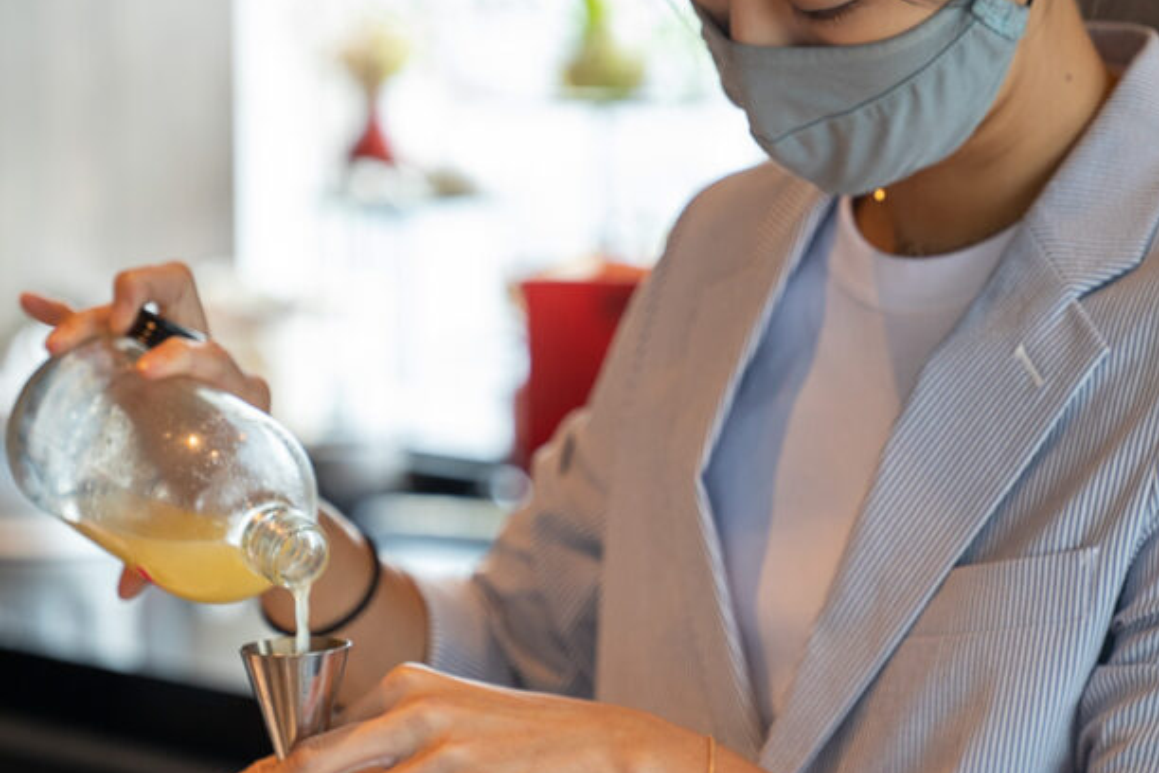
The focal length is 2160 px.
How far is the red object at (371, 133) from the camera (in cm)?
350.8
